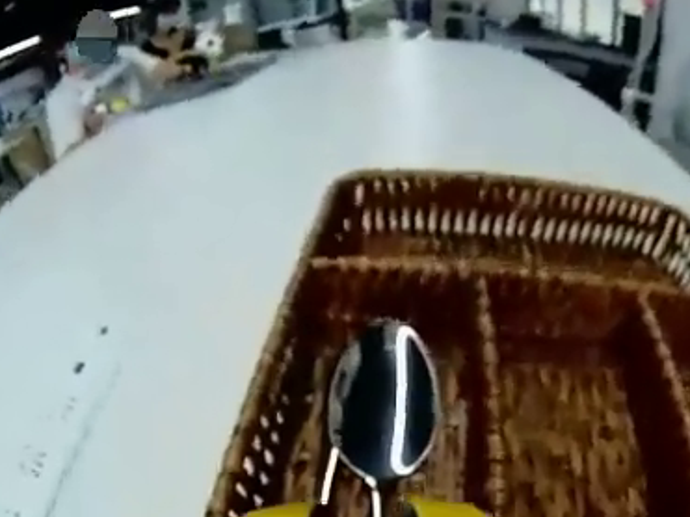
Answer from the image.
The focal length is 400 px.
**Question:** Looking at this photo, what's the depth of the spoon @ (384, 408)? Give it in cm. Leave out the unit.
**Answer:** 12.8

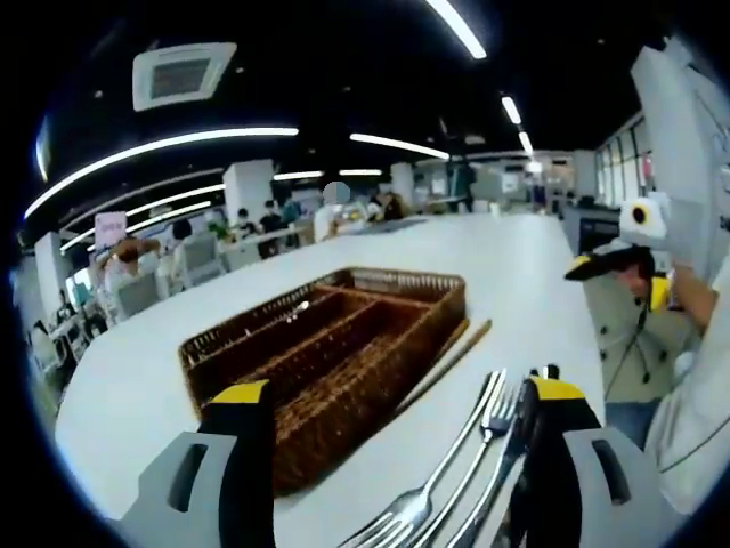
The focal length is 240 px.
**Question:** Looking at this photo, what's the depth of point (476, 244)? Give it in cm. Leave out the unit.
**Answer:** 72.9

